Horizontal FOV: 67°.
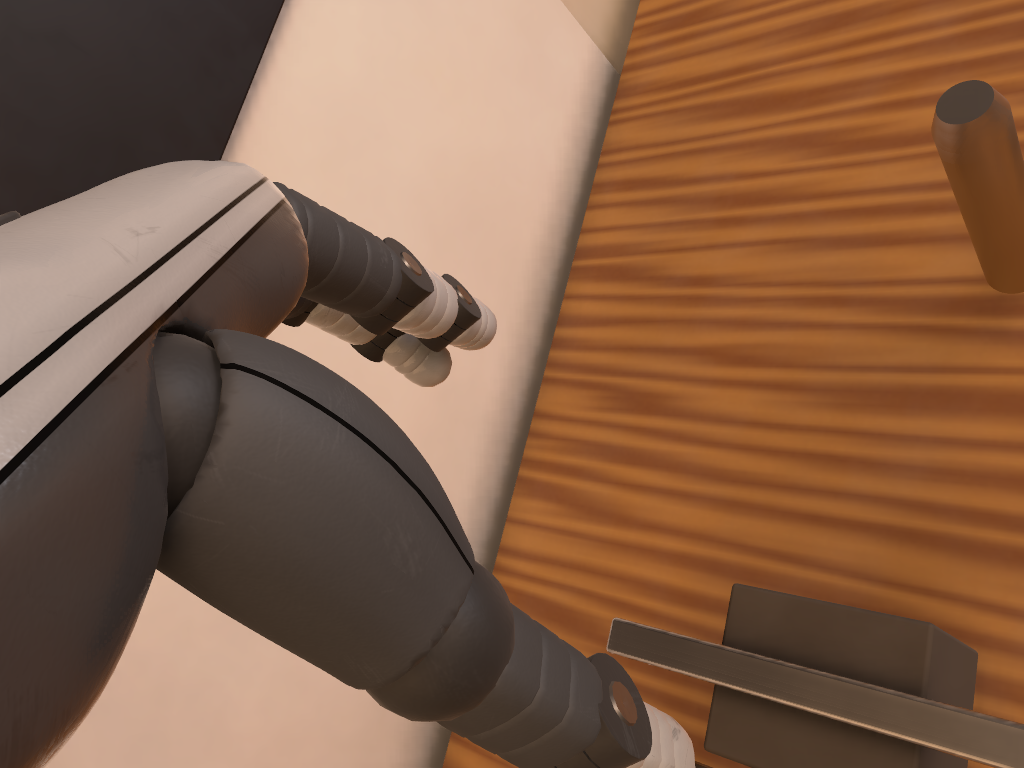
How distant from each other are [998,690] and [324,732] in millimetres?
389

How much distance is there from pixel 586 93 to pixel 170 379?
2.260ft

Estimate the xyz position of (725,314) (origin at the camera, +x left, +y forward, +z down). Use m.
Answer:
(-0.151, 0.551, -0.049)

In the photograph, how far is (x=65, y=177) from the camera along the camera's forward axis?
1.222ft

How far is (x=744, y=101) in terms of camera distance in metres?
0.611

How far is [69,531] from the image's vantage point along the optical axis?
0.204 ft

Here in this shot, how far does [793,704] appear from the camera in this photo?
0.299 metres

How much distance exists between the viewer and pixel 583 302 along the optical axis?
2.094 ft

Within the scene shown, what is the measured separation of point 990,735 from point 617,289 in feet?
1.367

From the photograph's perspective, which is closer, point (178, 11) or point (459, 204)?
point (178, 11)

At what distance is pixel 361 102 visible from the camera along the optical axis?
51.6 centimetres

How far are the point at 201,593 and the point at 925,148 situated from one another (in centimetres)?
54.4

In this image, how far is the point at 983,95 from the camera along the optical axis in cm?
30.1

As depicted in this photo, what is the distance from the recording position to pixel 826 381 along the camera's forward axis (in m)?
0.488

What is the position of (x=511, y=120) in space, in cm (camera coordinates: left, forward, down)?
(0.0, 63.1, -21.4)

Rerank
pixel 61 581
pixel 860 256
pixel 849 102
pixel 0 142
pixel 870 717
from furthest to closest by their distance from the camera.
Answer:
pixel 849 102 > pixel 860 256 > pixel 0 142 > pixel 870 717 > pixel 61 581

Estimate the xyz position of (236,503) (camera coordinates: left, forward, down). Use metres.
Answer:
(0.028, 0.080, 0.012)

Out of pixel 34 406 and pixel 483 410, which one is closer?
pixel 34 406

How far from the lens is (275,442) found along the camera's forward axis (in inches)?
3.22

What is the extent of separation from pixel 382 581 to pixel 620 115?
66.6 centimetres

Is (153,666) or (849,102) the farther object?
(849,102)

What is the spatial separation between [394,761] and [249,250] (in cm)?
53.3

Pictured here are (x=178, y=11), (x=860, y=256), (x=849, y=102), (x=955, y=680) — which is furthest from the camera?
(x=849, y=102)
